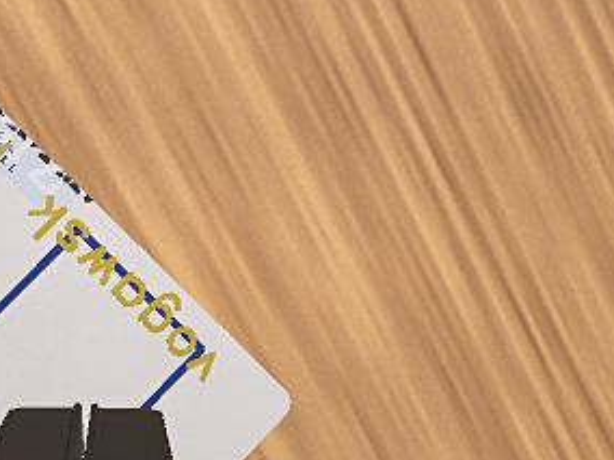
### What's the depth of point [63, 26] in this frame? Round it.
13 cm.

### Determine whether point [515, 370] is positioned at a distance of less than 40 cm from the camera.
Yes.

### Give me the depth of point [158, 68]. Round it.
13 cm.

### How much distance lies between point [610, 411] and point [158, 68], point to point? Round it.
11 cm.

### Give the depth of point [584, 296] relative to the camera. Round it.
17 cm.

